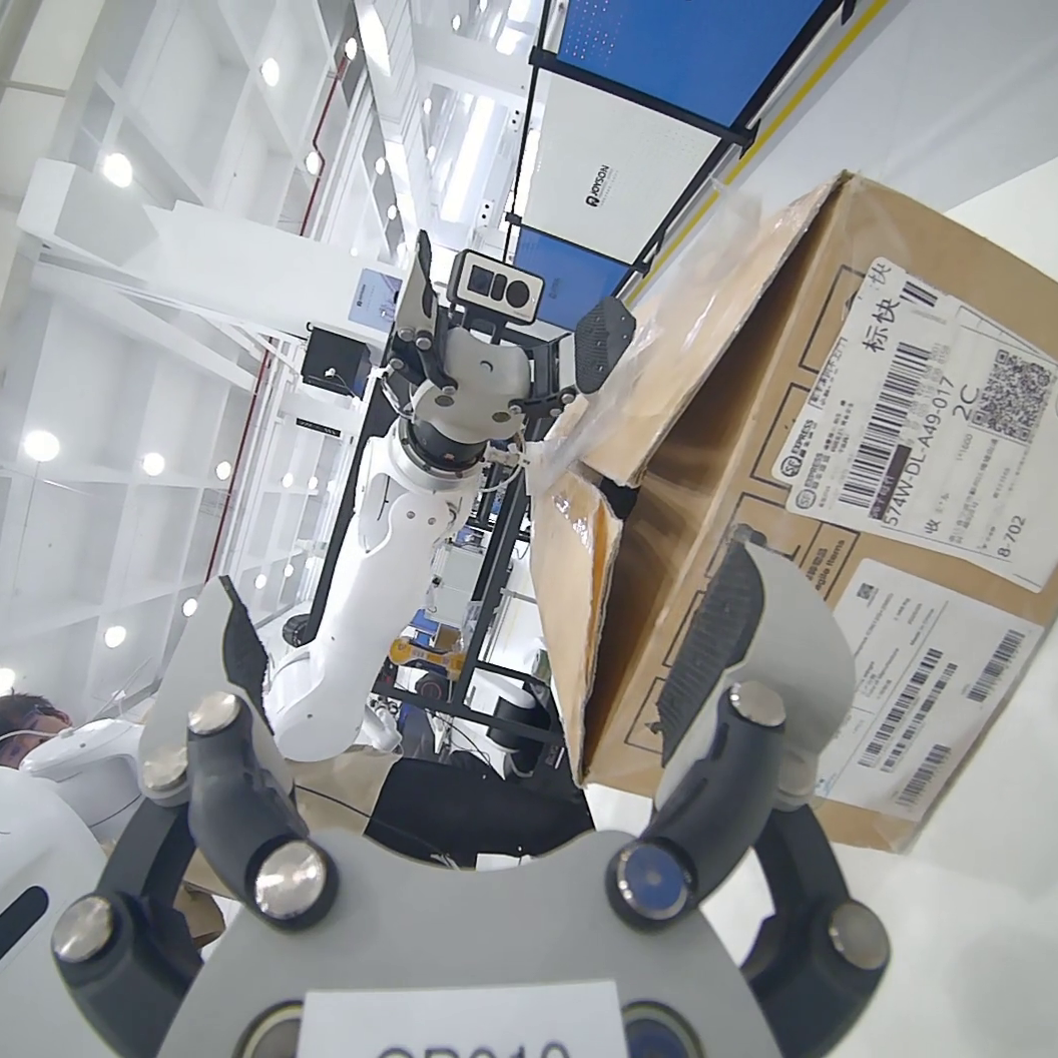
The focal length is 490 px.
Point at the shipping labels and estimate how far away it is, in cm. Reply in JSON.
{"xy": [962, 399], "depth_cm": 16.2}
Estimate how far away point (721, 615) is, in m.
0.088
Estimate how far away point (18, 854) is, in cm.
33.2
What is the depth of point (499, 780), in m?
1.040
